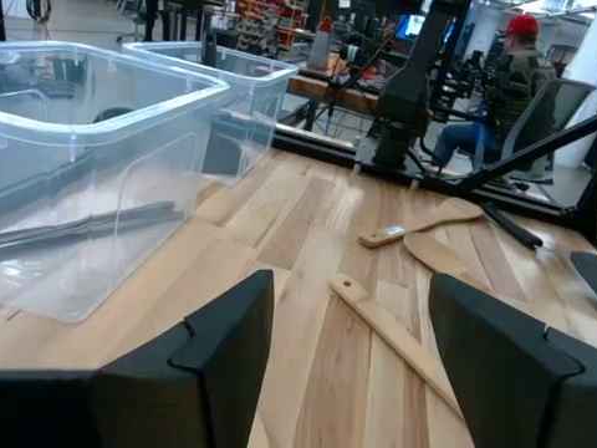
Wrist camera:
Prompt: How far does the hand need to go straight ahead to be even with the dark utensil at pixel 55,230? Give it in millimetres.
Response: About 149 mm

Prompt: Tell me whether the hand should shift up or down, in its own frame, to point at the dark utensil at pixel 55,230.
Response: Down

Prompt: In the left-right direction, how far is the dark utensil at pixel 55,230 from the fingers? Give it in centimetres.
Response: 18 cm left

